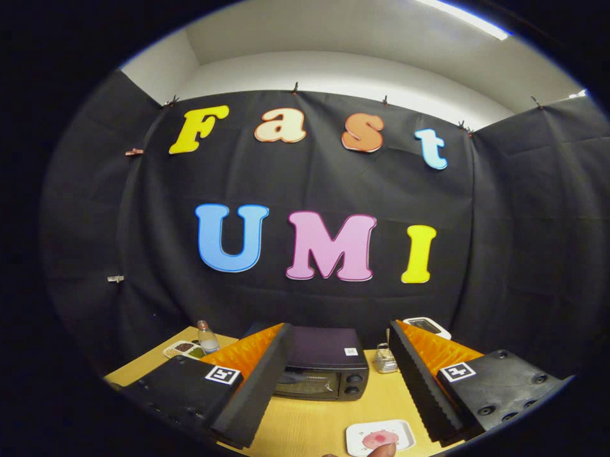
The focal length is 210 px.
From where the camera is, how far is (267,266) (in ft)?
2.633

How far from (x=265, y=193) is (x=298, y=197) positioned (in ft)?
0.444

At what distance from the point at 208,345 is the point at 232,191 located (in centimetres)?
66.9

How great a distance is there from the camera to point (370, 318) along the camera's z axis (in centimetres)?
78.8

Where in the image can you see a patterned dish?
(183, 348)

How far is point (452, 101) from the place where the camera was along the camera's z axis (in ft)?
3.026

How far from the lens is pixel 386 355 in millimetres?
551

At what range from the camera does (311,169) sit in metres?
0.821

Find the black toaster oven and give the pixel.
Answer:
(325, 371)

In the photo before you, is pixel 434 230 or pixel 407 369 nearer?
pixel 407 369

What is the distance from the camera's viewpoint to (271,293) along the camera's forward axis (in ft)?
2.612

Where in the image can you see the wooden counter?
(312, 425)

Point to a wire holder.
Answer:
[385, 359]

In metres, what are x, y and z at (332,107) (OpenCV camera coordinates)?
(0.103, -0.686, 0.835)

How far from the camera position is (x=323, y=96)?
32.93 inches

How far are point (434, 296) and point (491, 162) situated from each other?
0.947 metres

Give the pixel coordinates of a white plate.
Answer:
[356,438]

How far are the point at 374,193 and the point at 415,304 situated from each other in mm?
625

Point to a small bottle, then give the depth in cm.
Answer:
(207, 336), 49.2 cm

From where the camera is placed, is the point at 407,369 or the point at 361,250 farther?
the point at 361,250

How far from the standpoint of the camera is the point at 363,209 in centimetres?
81.5

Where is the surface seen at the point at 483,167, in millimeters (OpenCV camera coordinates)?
(1015, -428, 796)
